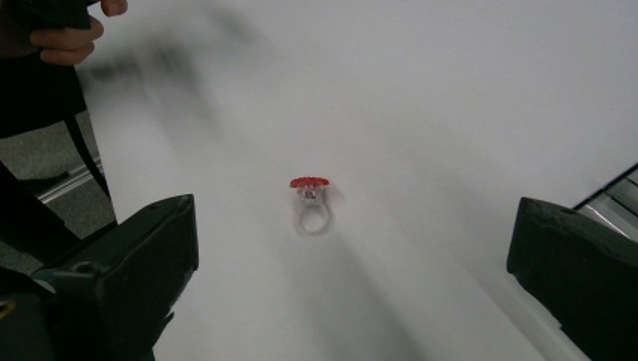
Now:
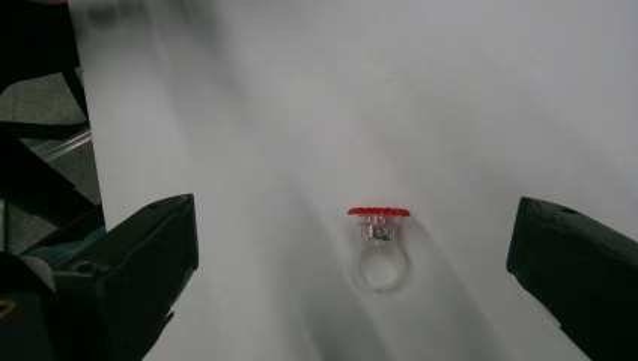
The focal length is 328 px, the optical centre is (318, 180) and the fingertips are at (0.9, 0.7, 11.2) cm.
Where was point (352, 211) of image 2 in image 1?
[292, 183]
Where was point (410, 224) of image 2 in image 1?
[330, 190]
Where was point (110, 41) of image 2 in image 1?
[110, 90]
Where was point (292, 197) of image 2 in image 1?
[254, 183]
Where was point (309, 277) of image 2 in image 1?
[266, 232]
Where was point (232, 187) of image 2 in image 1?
[211, 184]
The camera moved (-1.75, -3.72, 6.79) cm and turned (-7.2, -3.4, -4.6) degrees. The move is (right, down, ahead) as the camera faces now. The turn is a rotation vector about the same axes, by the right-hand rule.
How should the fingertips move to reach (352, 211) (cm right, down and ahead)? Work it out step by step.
In image 1: (292, 183)
Lens distortion: small
Without the rotation = (292, 183) rotated by (7.2, 3.4, 4.6) degrees = (313, 140)
Parallax in y = 140 − 211 = -71 px
Pixels from centre = 140 − 180 = -40 px
Depth = (focal length × move down − pixels from centre × move ahead) / parallax = (328 × (-3.72) − (-40) × 6.79) / (-71) = (-1220.16 − (-271.6)) / (-71) = -948.56 / (-71) = 13.4 cm
Right of the camera = (x − centre x) × depth / focal length = (352 − 318) × 13.4 / 328 = 1.4 cm
Down from the camera = (y − centre y) × depth / focal length = (211 − 180) × 13.4 / 328 = 1.3 cm
Offset = (right, down, depth) − fingertips = (1.4, 1.3, 13.4) − (0.9, 0.7, 11.2) = (0.5, 0.6, 2.2) cm
Would the fingertips close on that exact spot? no
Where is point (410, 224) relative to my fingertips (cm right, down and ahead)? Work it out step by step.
In image 1: (330, 190)
Lens distortion: small
Without the rotation = (330, 190) rotated by (7.2, 3.4, 4.6) degrees = (350, 150)
Parallax in y = 150 − 224 = -74 px
Pixels from centre = 150 − 180 = -30 px
Depth = (focal length × move down − pixels from centre × move ahead) / parallax = (328 × (-3.72) − (-30) × 6.79) / (-74) = (-1220.16 − (-203.7)) / (-74) = -1016.46 / (-74) = 13.7 cm
Right of the camera = (x − centre x) × depth / focal length = (410 − 318) × 13.7 / 328 = 3.8 cm
Down from the camera = (y − centre y) × depth / focal length = (224 − 180) × 13.7 / 328 = 1.8 cm
Offset = (right, down, depth) − fingertips = (3.8, 1.8, 13.7) − (0.9, 0.7, 11.2) = (2.9, 1.1, 2.5) cm
Would the fingertips close on that exact spot? no
